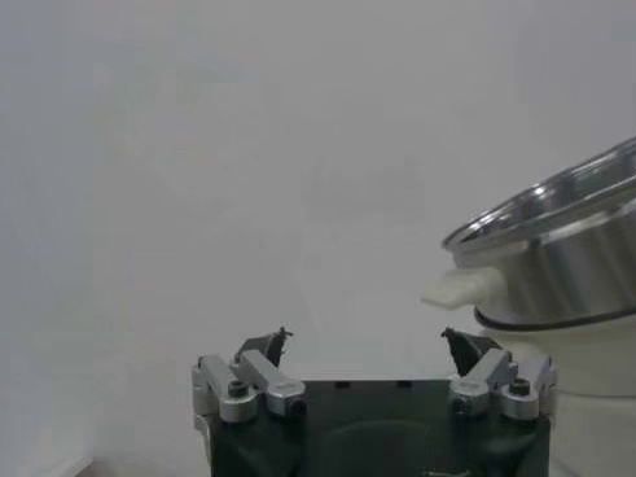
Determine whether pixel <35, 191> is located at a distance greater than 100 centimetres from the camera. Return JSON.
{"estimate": false}
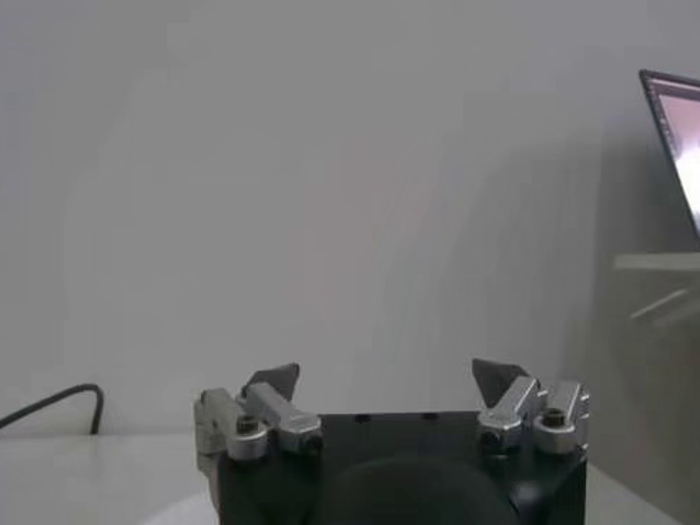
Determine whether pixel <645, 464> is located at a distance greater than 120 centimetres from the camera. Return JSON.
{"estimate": false}
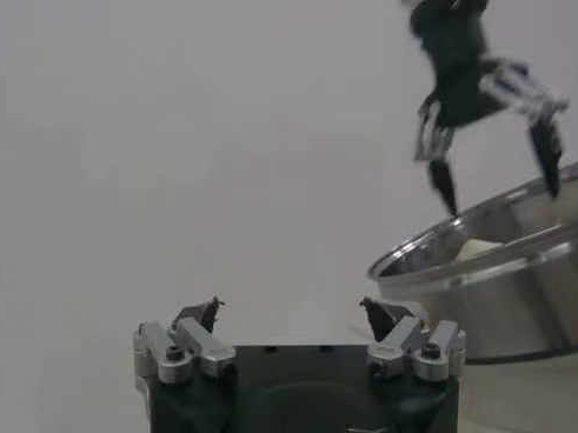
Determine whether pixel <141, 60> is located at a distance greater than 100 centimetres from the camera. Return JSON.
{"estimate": false}
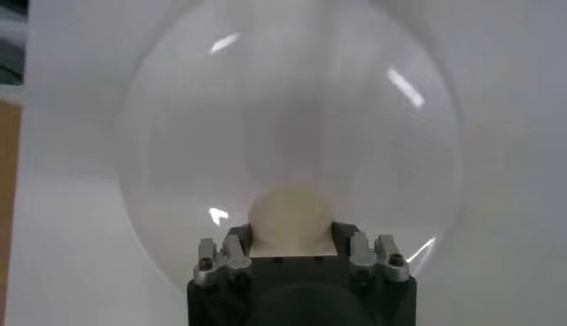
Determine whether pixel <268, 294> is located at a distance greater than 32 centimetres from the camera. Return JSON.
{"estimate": false}
